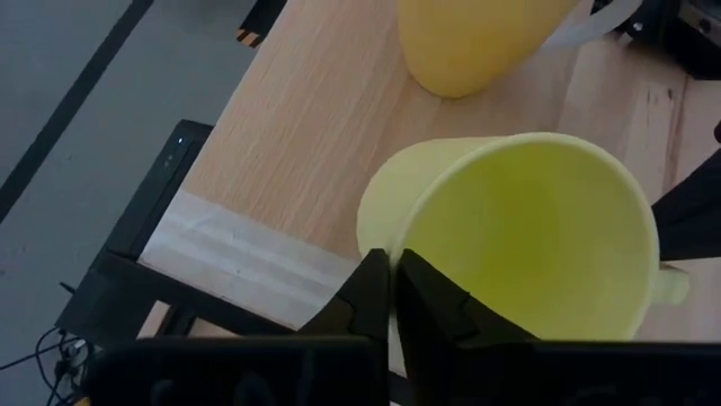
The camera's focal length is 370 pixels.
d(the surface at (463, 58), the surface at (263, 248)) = 14.5 centimetres
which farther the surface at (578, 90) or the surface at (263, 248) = The surface at (578, 90)
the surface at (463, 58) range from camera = 18.4 centimetres
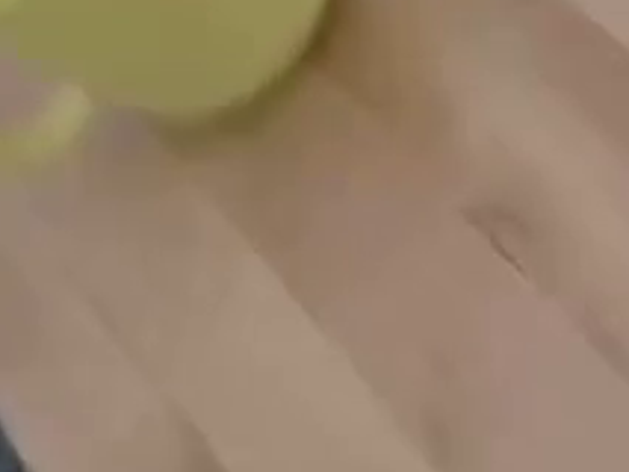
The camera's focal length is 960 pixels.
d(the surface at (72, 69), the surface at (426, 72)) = 8.4 centimetres
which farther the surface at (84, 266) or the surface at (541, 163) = The surface at (84, 266)
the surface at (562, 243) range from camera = 21.2 centimetres
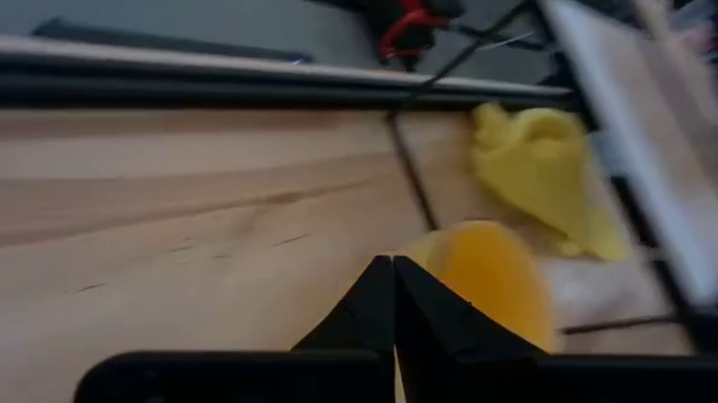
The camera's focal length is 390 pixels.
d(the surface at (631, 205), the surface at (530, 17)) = 13.0 centimetres
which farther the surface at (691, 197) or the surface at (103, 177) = The surface at (691, 197)
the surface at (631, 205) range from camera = 21.7 centimetres
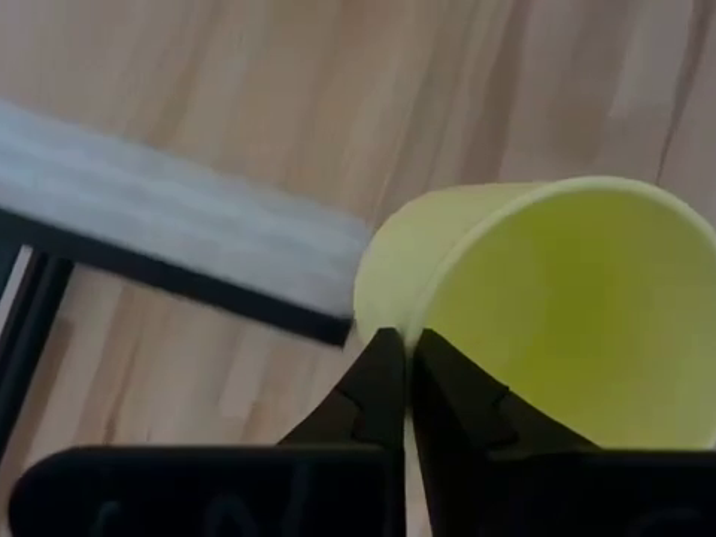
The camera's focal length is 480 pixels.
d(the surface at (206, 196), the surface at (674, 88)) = 35.6 centimetres
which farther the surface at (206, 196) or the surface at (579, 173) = The surface at (579, 173)
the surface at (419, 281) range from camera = 10.1 centimetres
